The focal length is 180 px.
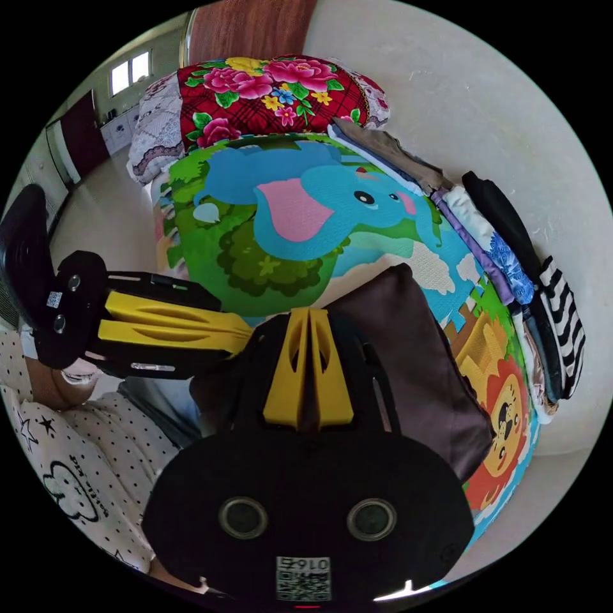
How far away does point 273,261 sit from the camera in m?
0.314

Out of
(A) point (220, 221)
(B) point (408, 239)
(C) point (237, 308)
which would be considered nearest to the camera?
(C) point (237, 308)

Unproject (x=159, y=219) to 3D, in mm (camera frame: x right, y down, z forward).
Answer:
(-377, -236, 320)

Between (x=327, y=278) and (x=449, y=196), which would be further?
(x=449, y=196)

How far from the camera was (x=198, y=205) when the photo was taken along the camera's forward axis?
0.340m

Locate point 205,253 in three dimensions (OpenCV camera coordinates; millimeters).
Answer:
(-199, -116, 302)

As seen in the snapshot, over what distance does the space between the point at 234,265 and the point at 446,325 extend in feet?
1.508

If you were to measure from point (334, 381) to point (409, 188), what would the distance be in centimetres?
74.9

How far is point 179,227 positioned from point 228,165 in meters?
0.271

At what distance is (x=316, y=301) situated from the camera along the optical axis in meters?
0.299

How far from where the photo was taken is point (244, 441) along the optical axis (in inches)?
1.83

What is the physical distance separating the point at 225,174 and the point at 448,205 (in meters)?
0.744

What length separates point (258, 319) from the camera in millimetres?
273

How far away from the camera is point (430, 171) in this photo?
0.517 meters

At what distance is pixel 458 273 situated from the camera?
40.7cm

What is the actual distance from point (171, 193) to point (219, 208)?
201 millimetres

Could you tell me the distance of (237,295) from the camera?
0.927 ft

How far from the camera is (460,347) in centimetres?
31.8

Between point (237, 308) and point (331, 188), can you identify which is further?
point (331, 188)

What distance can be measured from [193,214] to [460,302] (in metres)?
0.692

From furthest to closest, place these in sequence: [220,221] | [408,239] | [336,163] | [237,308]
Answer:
[336,163], [408,239], [220,221], [237,308]

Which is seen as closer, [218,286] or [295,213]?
[218,286]

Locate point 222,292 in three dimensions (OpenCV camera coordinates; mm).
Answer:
(-146, -37, 281)
